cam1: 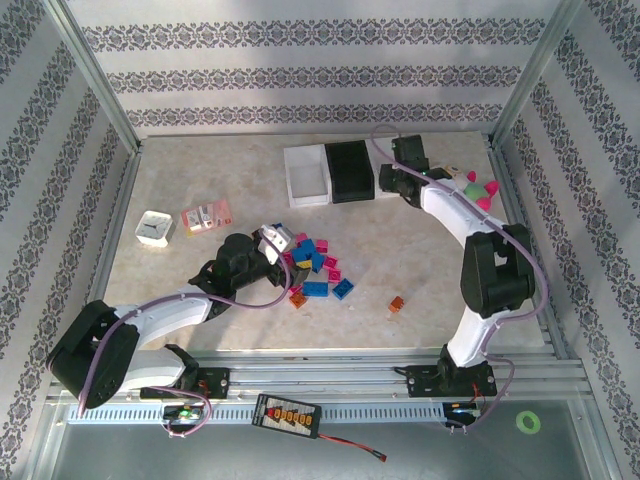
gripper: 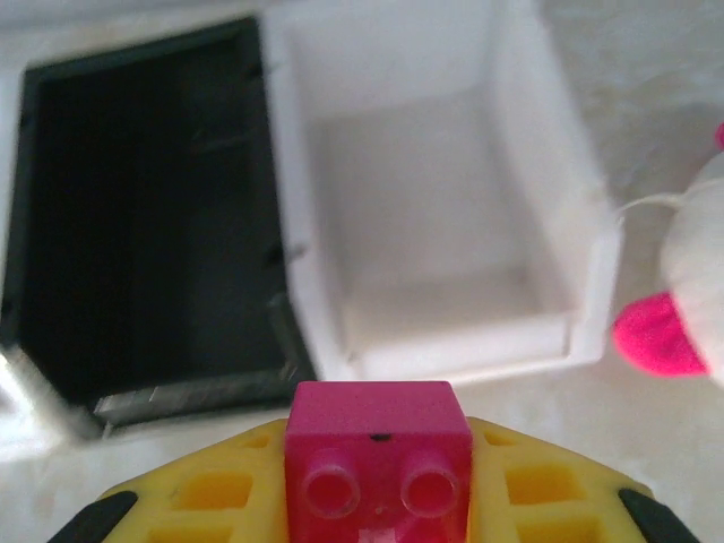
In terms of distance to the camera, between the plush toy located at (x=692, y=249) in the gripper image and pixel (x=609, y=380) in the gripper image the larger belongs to pixel (x=609, y=380) in the gripper image.
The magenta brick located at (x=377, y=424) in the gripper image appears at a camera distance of 7.0 centimeters.
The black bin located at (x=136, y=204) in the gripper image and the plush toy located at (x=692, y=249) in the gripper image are 29.1 centimeters apart.
